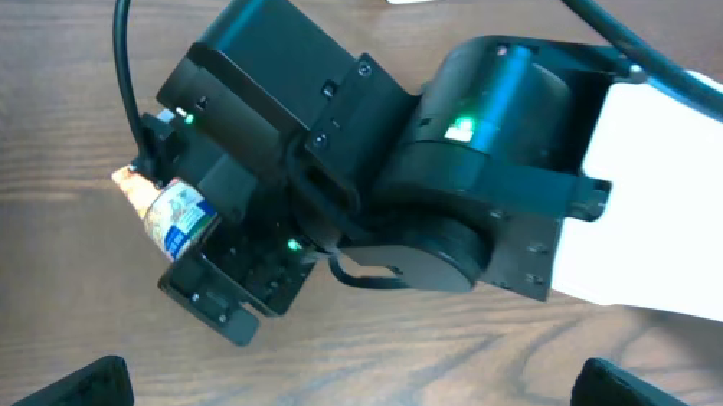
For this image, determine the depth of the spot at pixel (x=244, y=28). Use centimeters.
The spot at pixel (x=244, y=28) sits about 15.9 cm away.
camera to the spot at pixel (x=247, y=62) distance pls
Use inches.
I'd say 6.2 in.
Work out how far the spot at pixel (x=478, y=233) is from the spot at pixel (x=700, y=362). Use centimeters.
41.5 cm or so.
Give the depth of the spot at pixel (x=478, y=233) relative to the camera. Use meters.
Roughly 0.155 m from the viewpoint.
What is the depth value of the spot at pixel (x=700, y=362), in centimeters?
Depth: 43.3 cm.
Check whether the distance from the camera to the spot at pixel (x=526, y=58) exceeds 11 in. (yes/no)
No
